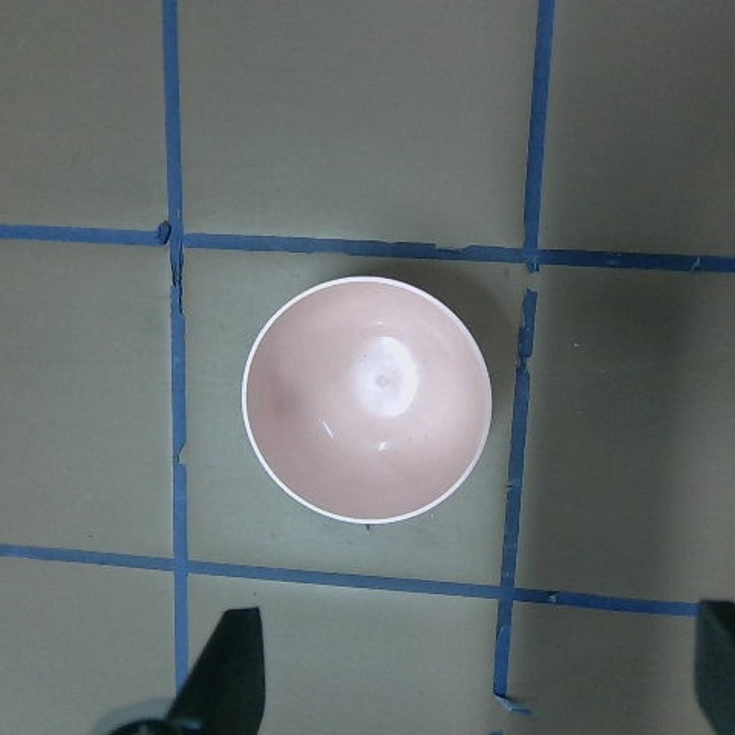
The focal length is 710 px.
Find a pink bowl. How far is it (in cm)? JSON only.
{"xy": [365, 386], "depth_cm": 47.8}
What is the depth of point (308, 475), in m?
0.448
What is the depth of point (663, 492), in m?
0.484
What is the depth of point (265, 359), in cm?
43.4
